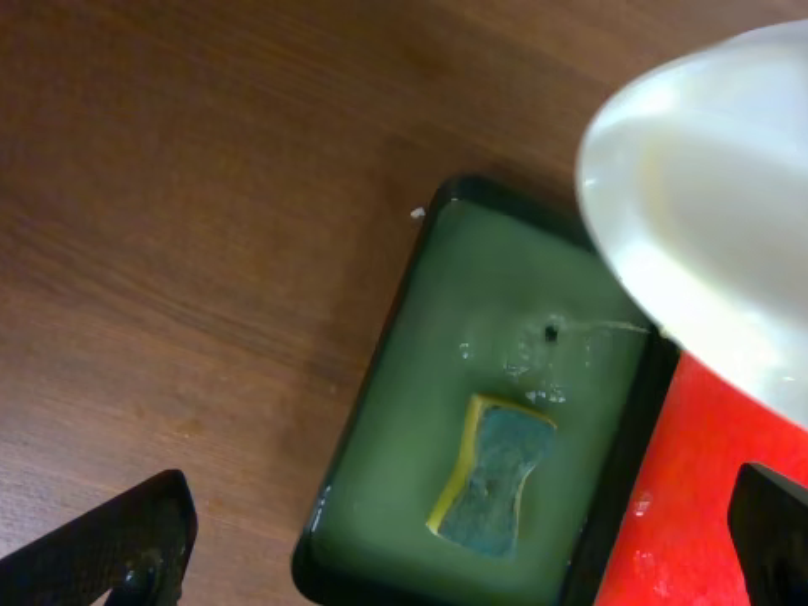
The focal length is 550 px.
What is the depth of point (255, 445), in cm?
34.5
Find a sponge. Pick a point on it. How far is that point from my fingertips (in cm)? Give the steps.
Where the fingertips would meet: at (461, 497), depth: about 9.5 cm
Sponge: at (507, 438), depth: about 34.5 cm
Ahead = object depth - fingertip depth = 34.5 - 9.5 = 25.0 cm
Right of the fingertips: about 2.7 cm
Down from the fingertips: about 5.1 cm
Distance = sqrt(ahead^2 + right^2 + down^2) = sqrt(25.0^2 + 2.7^2 + 5.1^2) = 25.7 cm
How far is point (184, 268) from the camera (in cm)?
34.1
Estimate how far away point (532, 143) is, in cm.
38.5
